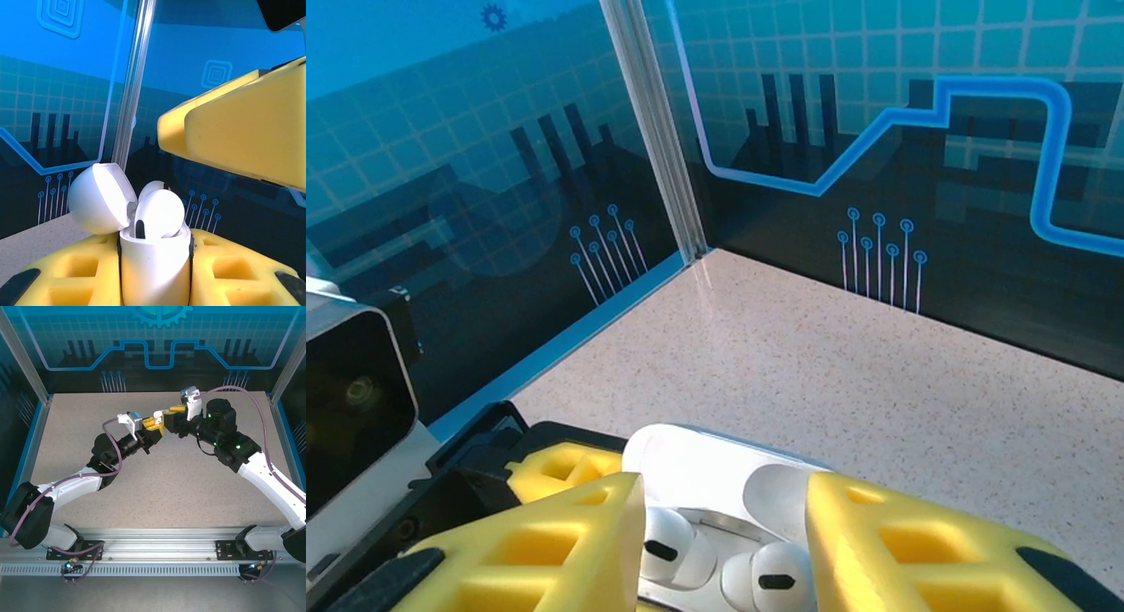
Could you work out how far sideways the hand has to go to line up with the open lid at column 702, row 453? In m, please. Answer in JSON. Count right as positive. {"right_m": -0.005}
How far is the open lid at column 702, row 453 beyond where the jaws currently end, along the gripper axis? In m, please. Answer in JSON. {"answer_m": 0.025}
